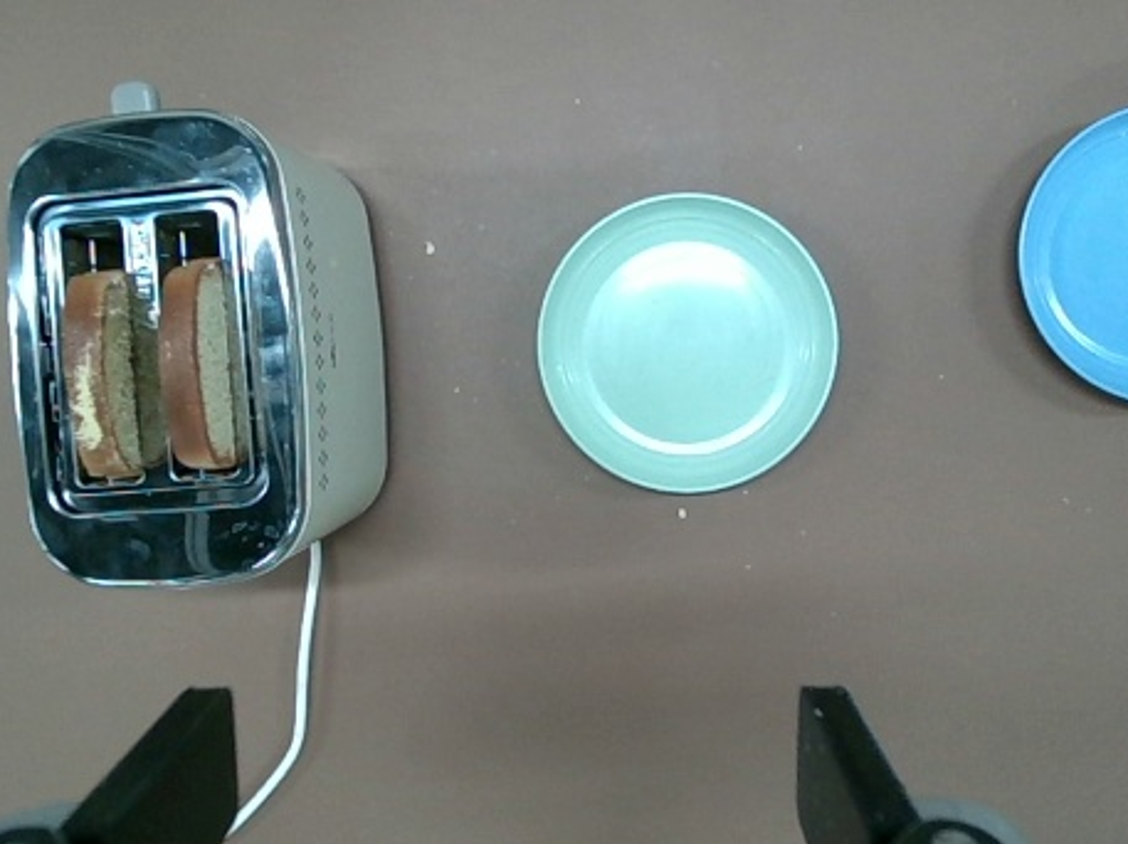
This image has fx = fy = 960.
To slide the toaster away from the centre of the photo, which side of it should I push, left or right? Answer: right
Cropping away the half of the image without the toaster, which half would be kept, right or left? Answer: left
